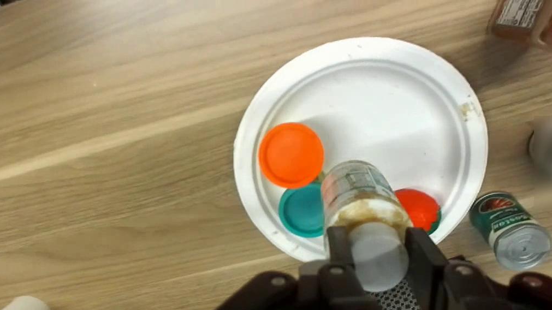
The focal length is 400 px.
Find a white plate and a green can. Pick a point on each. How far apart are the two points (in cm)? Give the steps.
White plate: pixel (390, 109), depth ≈ 34.5 cm
Green can: pixel (511, 231), depth ≈ 32.7 cm
Difference across the image ≈ 14.1 cm
Depth difference = 34.5 - 32.7 = 1.8 cm
Total distance = √(difference across the image² + depth difference²) = √(14.1² + 1.8²) = 14.2 cm
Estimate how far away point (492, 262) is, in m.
0.415
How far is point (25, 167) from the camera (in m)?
0.380
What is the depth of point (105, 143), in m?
0.368
